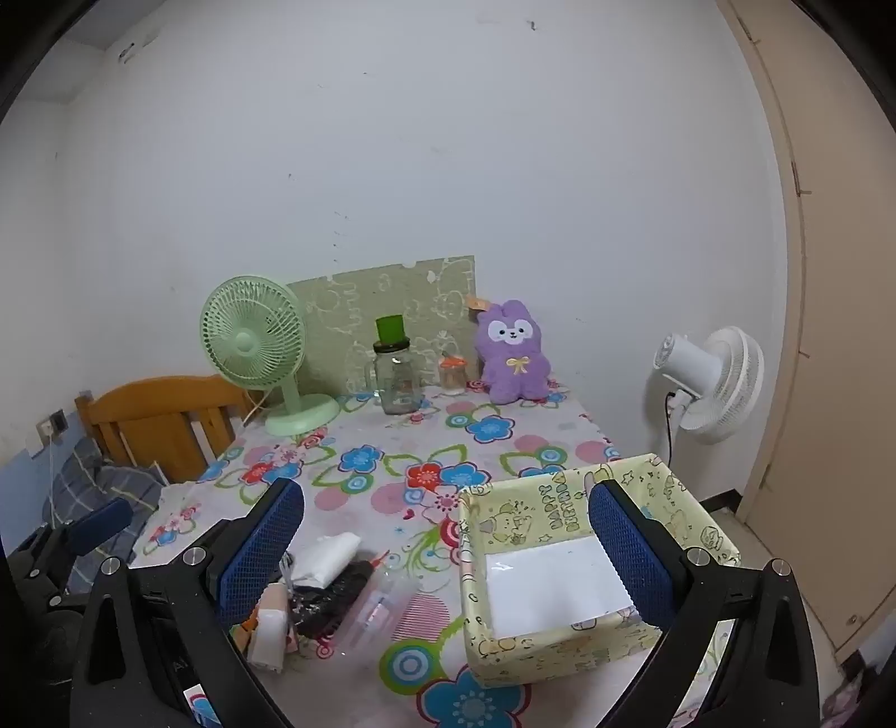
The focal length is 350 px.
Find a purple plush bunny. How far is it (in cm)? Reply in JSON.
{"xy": [508, 337], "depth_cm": 67.1}
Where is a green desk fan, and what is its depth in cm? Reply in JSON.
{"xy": [253, 325], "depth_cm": 52.0}
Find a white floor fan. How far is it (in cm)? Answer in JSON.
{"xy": [717, 377], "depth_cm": 59.8}
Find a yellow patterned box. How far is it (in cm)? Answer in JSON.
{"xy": [530, 512], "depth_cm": 29.8}
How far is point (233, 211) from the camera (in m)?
0.64
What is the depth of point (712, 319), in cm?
75.5
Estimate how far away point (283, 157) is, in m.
0.60
